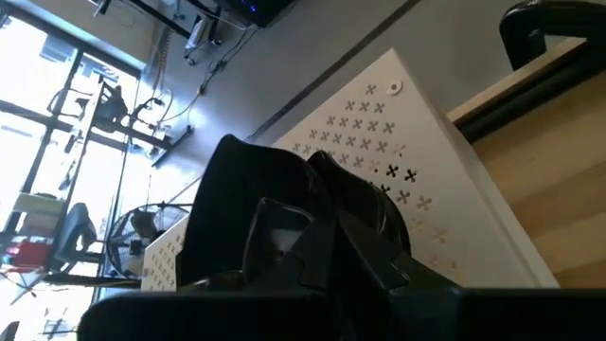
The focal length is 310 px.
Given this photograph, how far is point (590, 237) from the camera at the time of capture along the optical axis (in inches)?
8.54

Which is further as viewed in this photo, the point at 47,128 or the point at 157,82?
the point at 157,82

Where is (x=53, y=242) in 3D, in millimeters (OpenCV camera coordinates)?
(-1592, 443, 1888)

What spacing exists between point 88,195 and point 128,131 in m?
0.753

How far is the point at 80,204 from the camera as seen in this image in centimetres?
282.7

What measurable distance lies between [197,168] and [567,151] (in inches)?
102.38

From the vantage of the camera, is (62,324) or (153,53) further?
(153,53)

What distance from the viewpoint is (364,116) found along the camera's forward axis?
0.595ft

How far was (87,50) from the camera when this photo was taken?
13.302ft

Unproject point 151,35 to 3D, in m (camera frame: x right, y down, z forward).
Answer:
(-2.369, -2.061, 4.587)

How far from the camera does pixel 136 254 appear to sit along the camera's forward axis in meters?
2.215

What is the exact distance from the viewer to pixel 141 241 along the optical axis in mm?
2168

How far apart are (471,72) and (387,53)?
1236 mm

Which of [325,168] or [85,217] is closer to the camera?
[325,168]

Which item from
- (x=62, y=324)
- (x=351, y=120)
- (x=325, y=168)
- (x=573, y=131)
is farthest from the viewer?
(x=62, y=324)

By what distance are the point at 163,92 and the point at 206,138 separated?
5.518ft

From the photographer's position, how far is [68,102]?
11.706 feet

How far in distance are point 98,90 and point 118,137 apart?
3.048 feet

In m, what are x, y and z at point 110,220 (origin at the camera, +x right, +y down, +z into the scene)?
(-2.003, 0.488, 3.064)

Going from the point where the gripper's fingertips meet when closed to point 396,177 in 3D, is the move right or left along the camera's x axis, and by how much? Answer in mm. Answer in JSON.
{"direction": "right", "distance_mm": 34}

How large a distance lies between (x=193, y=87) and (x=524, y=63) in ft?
10.858

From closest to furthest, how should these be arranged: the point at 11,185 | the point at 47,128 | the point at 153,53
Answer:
the point at 11,185 < the point at 47,128 < the point at 153,53

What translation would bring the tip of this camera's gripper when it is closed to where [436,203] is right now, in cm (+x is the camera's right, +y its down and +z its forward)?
(4.6, -0.5, 2.7)

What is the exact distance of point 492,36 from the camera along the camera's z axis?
120.7 cm

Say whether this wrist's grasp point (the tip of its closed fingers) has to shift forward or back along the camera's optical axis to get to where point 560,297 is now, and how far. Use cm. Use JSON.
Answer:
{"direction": "back", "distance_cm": 7.5}

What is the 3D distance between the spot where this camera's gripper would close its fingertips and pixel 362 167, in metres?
0.068

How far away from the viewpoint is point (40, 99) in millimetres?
3374
